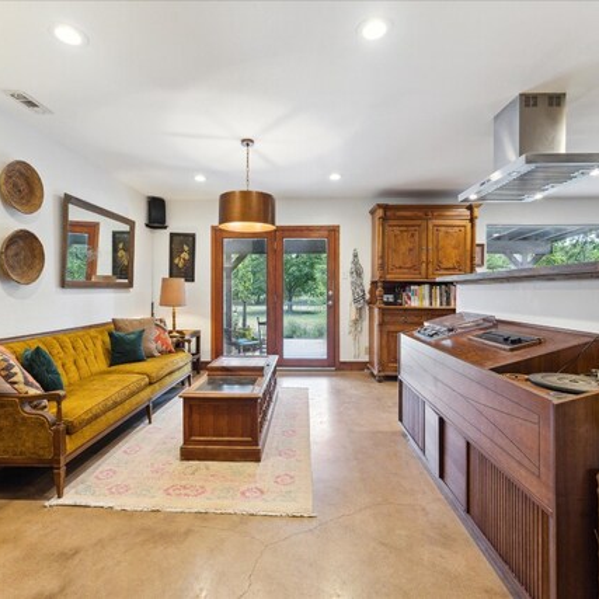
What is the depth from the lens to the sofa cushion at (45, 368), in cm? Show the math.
Edge pixels: (26, 349), (62, 390)
Physical size across the view ≈ 37.6 cm
Size in the image = √((62 - 26)² + (390 - 349)²) = 55 px
Focal length ≈ 370 px
Depth = focal length · physical size / size in the image = 370 · 37.6 / 55 = 252.9 cm
